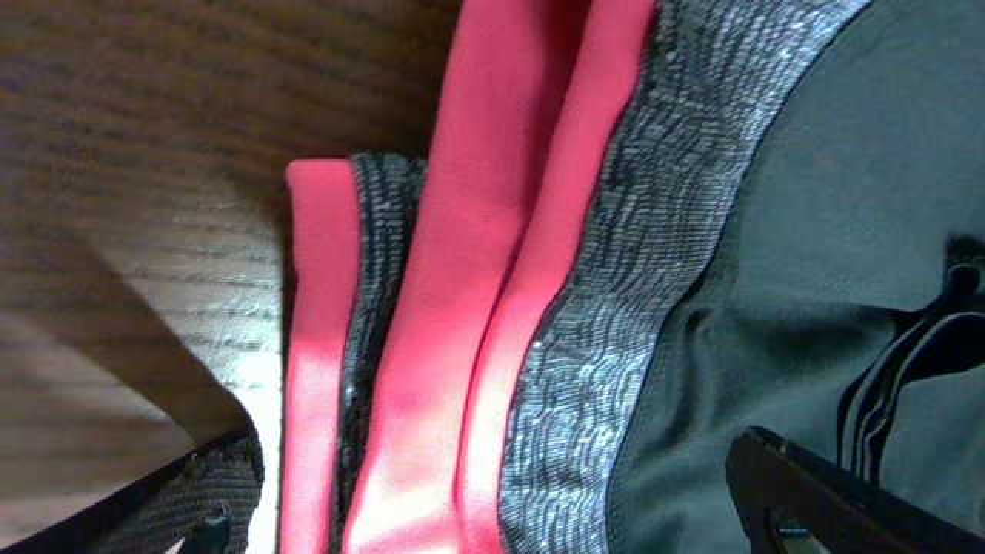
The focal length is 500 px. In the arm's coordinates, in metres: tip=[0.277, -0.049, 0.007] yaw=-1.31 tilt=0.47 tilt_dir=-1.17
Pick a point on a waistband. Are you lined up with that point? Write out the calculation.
Waistband: at (508, 308)
Spot straight below the gripper: (491, 454)
Error right in the picture ≈ 0.001 m
Error up in the picture ≈ 0.032 m
Picture right, in the arm's axes = (cos(yaw), sin(yaw)) = (cos(-1.31), sin(-1.31)) = (0.258, -0.966)
Picture up, in the arm's axes = (-sin(yaw), cos(yaw)) = (0.966, 0.258)
Move = error right × picture right + error up × picture up = 0.001 × (0.258, -0.966) + 0.032 × (0.966, 0.258) = (0.031, 0.007) m
Target = tip + move = (0.277, -0.049) + (0.031, 0.007) = (0.308, -0.042) m
Length of the move = √(0.031² + 0.007²) = 0.032 m
Lined up (within 0.02 m)? 0.032 ≥ 0.02, so no
